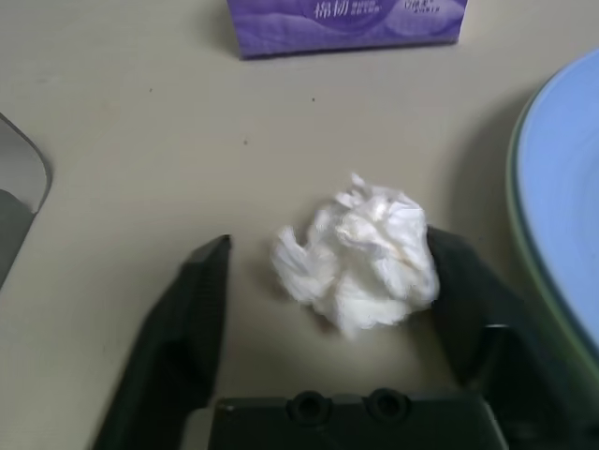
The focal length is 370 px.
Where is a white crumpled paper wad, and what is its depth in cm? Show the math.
Location: (360, 251)
Endpoints: (322, 207), (405, 318)
Size in pixels = sqrt((405 - 322)**2 + (318 - 207)**2) = 139 px
Physical size ~ 4.0 cm
Depth = focal length * physical size / size in pixels = 370 * 4.0 / 139 = 10.6 cm
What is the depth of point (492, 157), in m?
0.149
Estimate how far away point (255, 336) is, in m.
0.116
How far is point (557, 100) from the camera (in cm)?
13.1
